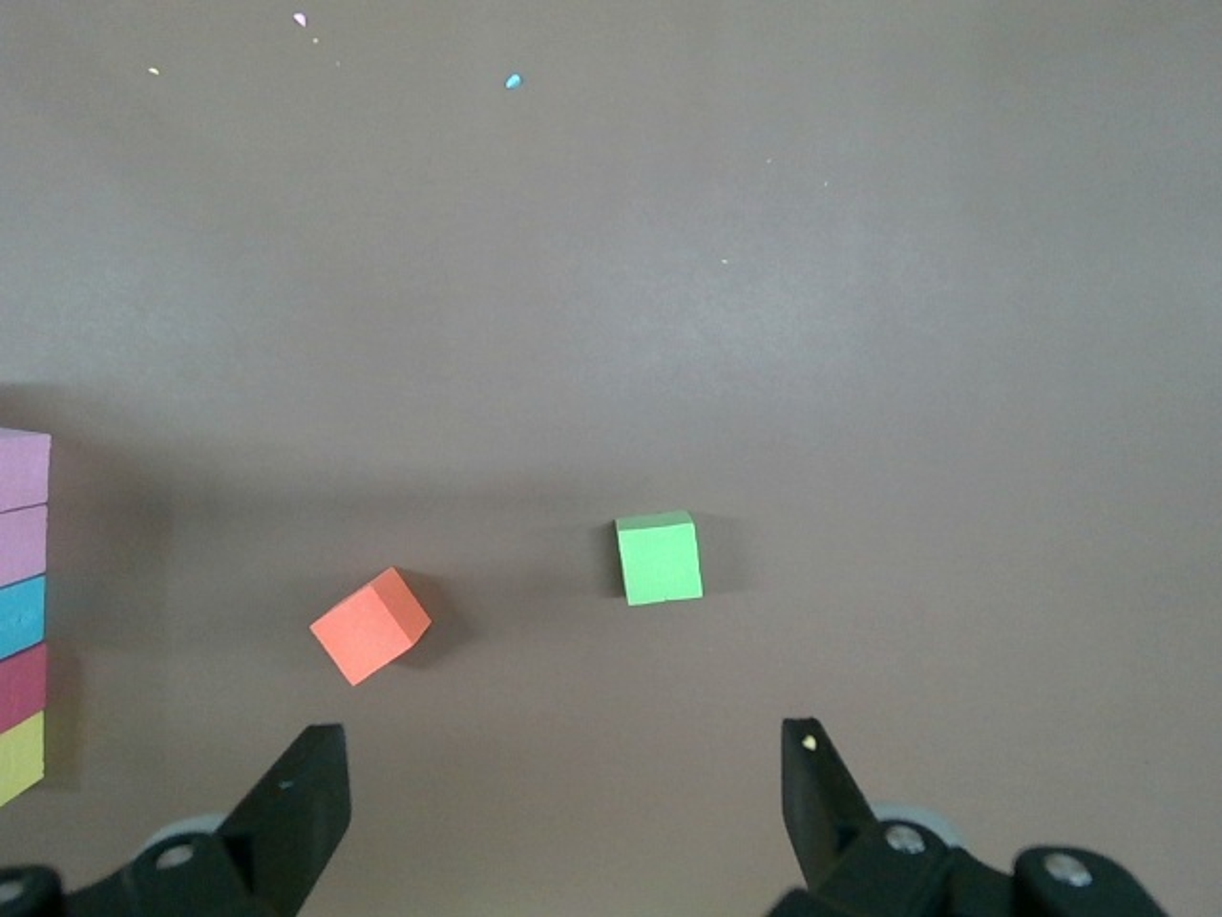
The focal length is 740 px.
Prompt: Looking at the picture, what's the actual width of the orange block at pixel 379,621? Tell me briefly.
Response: Around 8.0 cm, I'd say.

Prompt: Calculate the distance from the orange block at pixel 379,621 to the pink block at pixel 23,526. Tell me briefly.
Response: It's about 30.8 cm.

